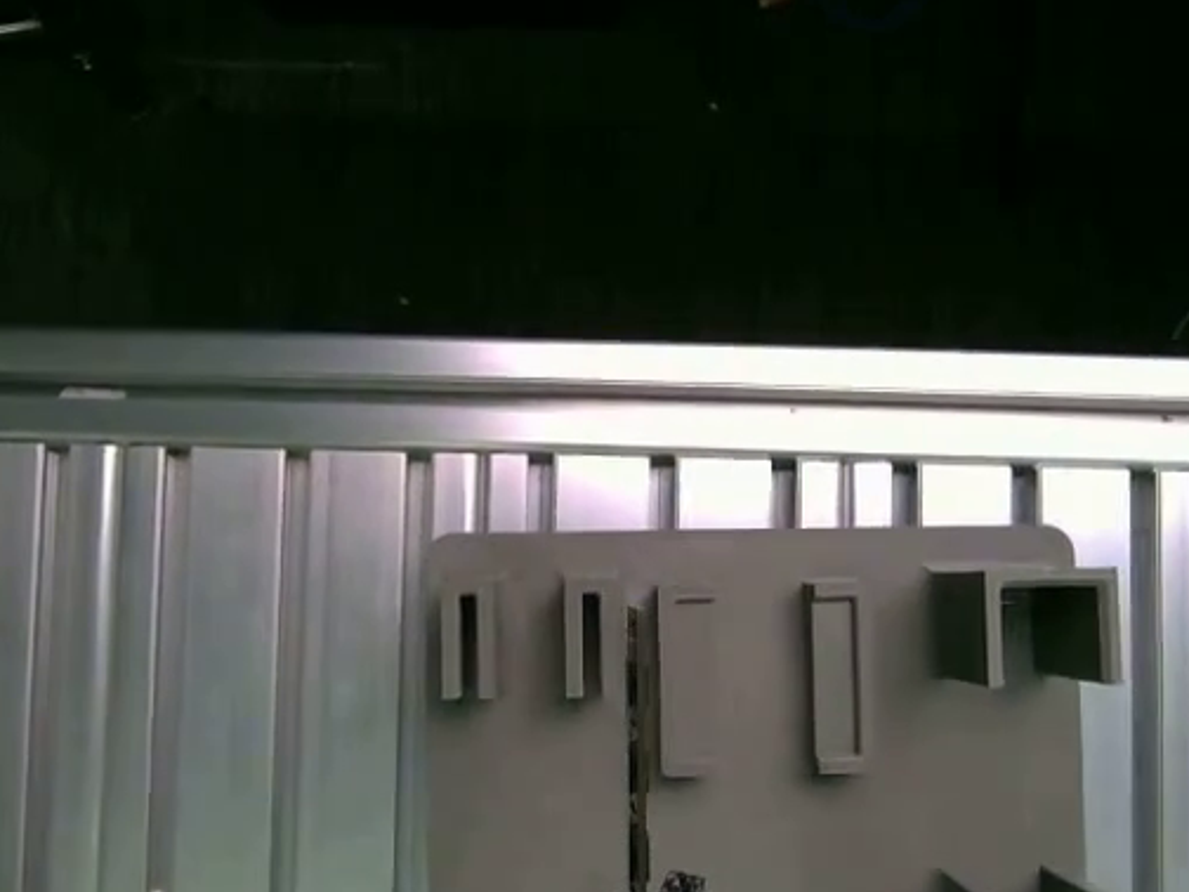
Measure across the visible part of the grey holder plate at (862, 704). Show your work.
True size ≈ 20.4 cm
Edges: (430, 789), (1079, 779)
Size in the image = √((1079 − 430)² + (789 − 779)²) = 649 px
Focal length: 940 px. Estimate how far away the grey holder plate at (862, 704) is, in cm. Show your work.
Depth = focal length × true size ÷ size in the image = 940 × 20.4 ÷ 649 = 29.5 cm
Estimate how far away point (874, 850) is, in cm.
29.1
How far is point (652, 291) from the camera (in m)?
1.09
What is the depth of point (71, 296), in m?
1.08
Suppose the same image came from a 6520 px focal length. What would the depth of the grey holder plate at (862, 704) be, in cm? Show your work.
Depth = focal length × true size ÷ size in the image = 6520 × 20.4 ÷ 649 = 204.9 cm
